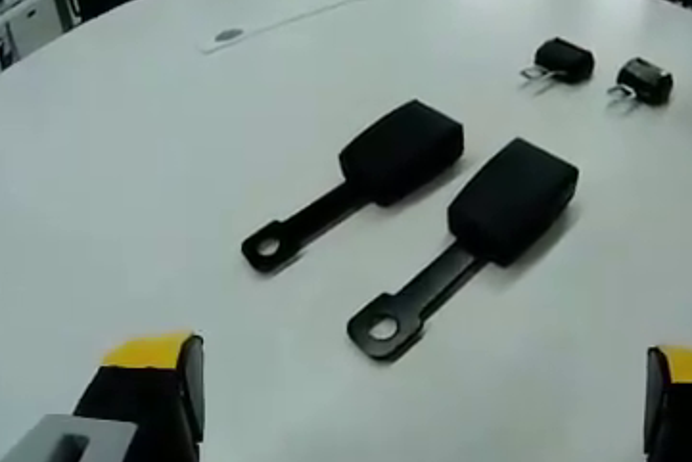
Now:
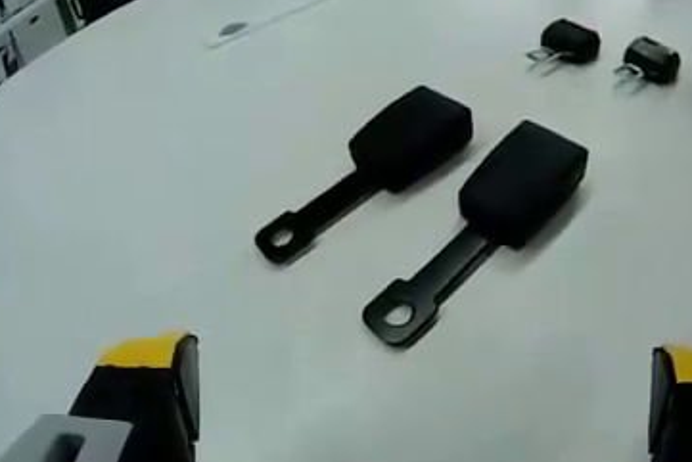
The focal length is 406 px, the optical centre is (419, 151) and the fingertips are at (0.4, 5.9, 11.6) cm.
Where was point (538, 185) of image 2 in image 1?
[528, 203]
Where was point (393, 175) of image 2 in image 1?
[383, 188]
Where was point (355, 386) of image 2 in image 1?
[340, 396]
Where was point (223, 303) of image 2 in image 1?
[211, 309]
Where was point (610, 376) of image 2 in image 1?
[596, 391]
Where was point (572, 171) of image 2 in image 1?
[561, 190]
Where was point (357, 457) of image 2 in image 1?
out of view
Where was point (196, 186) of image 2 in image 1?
[185, 192]
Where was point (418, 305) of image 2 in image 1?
[403, 320]
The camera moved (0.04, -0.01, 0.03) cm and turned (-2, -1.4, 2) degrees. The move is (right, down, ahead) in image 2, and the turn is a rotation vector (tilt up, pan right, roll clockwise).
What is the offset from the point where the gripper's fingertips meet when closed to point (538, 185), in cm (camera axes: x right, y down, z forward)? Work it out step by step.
Match in image 1: (528, 203)
Lens distortion: small
Corrected for the turn = (528, 203) rotated by (2, 1.4, -2) degrees = (540, 185)
Shift in x = 540 − 538 = 2 px, too small to triangulate
Depth ≈ 20.8 cm
Right of the camera ≈ 6.3 cm
Down from the camera ≈ 1.8 cm
From the fingertips = (right, down, depth) − fingertips = (6.3, 1.8, 20.8) − (0.4, 5.9, 11.6) = (5.9, -4.1, 9.2) cm
Between the fingers? no
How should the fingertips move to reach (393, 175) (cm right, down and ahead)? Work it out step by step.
Match in image 1: (383, 188)
Lens distortion: small
Corrected for the turn = (383, 188) rotated by (2, 1.4, -2) degrees = (394, 175)
Shift in x = 394 − 393 = 1 px, too small to triangulate
Depth ≈ 24.1 cm
Right of the camera = (x − centre x) × depth / focal length = (393 − 419) × 24.1 / 406 = -1.5 cm
Down from the camera = (y − centre y) × depth / focal length = (175 − 151) × 24.1 / 406 = 1.4 cm
From the fingertips = (right, down, depth) − fingertips = (-1.5, 1.4, 24.1) − (0.4, 5.9, 11.6) = (-1.9, -4.5, 12.5) cm
Between the fingers? no
